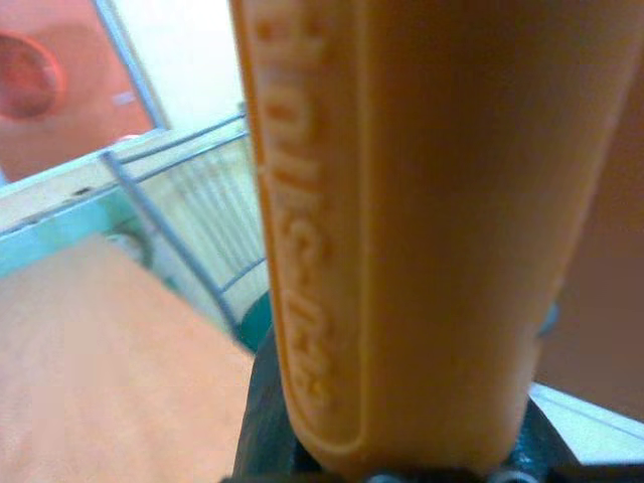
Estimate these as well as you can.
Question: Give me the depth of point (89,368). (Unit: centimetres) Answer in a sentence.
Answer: Along the camera's viewing axis, point (89,368) is 30.5 cm out.

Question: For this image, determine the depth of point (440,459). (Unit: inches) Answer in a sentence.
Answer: Along the camera's viewing axis, point (440,459) is 2.7 in out.

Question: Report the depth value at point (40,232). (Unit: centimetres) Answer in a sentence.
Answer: The estimated depth of point (40,232) from the camera is 78.7 cm.

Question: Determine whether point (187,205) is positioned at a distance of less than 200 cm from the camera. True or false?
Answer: true

